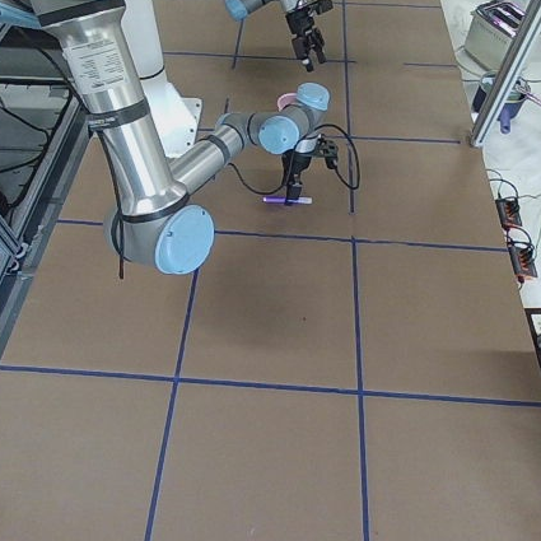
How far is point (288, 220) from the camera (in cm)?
127.6
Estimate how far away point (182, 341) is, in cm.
107.8
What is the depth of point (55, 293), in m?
1.146
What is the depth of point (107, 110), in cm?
66.0
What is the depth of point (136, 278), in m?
1.170
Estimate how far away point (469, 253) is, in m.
1.218
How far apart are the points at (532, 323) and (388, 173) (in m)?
0.551
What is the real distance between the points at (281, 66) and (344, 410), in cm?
122.2
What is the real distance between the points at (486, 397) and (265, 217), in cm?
68.4
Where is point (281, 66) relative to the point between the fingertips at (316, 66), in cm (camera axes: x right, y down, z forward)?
-9.5, -10.0, 26.0
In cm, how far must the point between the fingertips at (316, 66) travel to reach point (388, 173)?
39.5
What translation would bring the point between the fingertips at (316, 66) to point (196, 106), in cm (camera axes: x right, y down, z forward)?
-37.9, 8.9, 10.4
